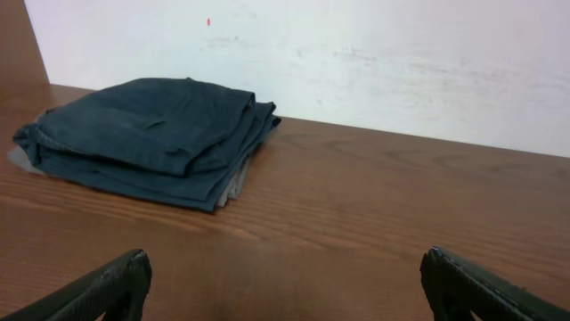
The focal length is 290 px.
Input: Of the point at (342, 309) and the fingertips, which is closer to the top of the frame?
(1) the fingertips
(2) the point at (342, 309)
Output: 1
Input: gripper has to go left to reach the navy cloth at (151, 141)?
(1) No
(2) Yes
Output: 2
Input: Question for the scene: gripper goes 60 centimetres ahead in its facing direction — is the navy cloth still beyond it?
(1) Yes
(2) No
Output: 2
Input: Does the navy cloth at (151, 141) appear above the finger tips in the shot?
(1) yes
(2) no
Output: 1
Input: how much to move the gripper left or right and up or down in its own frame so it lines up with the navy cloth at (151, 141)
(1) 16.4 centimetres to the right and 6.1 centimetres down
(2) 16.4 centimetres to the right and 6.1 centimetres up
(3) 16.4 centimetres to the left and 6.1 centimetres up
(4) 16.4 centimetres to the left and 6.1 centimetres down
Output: 4
